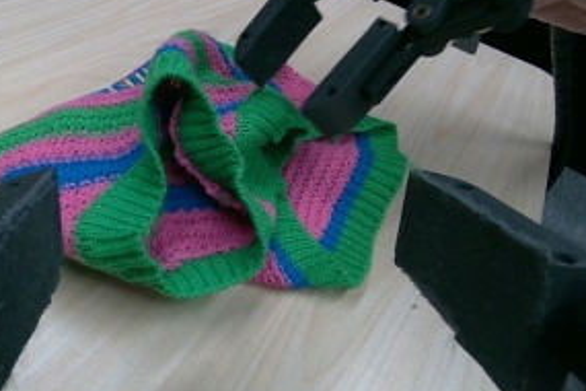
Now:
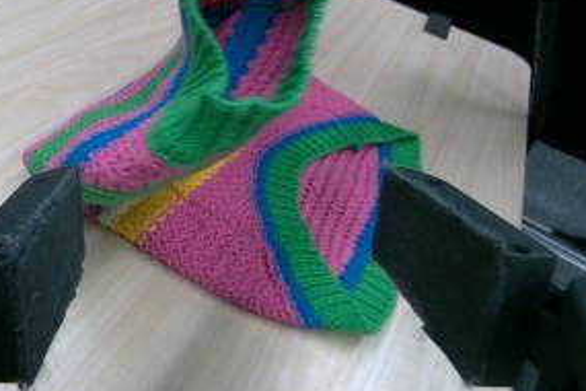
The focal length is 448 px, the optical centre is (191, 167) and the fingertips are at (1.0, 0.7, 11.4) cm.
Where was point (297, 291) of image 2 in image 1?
[282, 256]
